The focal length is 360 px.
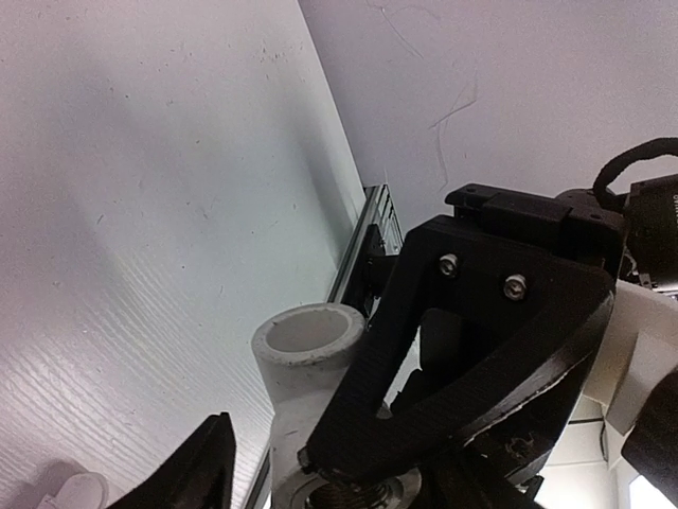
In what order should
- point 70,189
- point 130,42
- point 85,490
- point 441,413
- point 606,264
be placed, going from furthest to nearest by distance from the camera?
point 130,42
point 70,189
point 85,490
point 606,264
point 441,413

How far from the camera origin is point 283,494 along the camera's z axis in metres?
0.07

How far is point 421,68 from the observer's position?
0.50 m

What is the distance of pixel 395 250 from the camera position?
2.313 feet

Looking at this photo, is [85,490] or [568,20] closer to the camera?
[85,490]

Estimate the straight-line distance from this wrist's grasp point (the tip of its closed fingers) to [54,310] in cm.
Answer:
15.8

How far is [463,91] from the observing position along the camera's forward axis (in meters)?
0.50

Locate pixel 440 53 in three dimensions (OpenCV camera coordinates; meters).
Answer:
(0.166, -0.294, 0.475)

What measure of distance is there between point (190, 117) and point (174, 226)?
8.9cm

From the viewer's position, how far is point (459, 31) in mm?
445

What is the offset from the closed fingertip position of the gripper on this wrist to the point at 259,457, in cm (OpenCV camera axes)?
(-6.6, 14.3, 19.9)

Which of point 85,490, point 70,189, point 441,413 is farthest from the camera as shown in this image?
point 70,189

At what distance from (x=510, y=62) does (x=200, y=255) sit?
50.4 centimetres

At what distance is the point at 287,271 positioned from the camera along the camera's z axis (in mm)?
376

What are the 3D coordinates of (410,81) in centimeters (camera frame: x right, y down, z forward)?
(12.5, -26.0, 51.3)

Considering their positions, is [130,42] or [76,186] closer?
[76,186]

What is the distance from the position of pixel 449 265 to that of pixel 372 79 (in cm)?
50.7

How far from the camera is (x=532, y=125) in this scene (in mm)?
499

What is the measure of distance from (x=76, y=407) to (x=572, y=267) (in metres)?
0.23

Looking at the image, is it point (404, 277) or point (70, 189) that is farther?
point (70, 189)

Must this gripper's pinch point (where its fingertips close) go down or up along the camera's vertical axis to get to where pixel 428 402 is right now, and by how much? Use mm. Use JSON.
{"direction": "up", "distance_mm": 20}

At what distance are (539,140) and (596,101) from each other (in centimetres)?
12.3

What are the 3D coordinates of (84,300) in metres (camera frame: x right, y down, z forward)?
(-0.138, 0.029, 0.169)

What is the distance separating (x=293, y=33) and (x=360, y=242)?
322 millimetres

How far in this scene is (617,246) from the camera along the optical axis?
8.2 centimetres

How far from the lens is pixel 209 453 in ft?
0.26

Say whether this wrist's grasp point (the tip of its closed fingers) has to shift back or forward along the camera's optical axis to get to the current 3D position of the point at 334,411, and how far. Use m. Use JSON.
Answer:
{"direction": "back", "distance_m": 0.023}
